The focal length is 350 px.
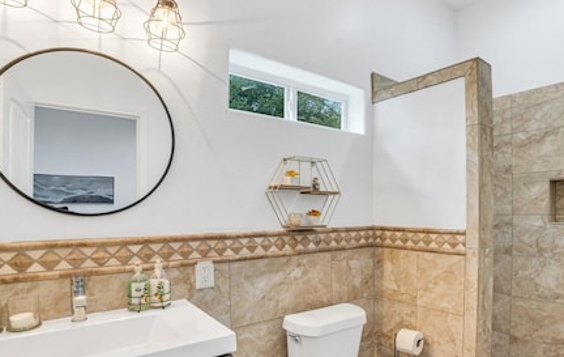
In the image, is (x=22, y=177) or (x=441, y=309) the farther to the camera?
(x=441, y=309)

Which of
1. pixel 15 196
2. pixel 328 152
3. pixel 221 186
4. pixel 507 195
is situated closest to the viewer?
pixel 15 196

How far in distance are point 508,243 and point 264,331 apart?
1.95 meters

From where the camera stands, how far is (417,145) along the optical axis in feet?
6.66

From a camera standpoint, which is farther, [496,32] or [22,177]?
[496,32]

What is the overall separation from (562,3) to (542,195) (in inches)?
52.9

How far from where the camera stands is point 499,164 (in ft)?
8.33

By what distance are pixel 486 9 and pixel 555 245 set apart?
192cm

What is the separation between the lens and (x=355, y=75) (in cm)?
225

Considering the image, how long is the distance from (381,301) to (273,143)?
1.23 m

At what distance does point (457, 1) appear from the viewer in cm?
288

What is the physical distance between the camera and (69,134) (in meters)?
1.45

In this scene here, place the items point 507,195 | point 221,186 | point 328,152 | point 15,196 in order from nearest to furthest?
1. point 15,196
2. point 221,186
3. point 328,152
4. point 507,195

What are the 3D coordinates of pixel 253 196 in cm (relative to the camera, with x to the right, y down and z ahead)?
(-13, 10, 182)

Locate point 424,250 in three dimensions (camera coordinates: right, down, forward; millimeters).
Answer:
(834, 419, 1928)

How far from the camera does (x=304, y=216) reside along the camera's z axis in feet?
6.27

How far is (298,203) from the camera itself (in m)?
1.96

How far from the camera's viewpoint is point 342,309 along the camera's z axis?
1.83 metres

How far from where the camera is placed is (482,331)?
1.65 meters

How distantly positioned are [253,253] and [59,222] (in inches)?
31.2

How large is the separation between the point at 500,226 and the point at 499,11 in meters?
1.69

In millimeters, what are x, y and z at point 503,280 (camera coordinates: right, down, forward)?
(1701, 781, 2451)

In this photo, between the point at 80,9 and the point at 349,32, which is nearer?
the point at 80,9
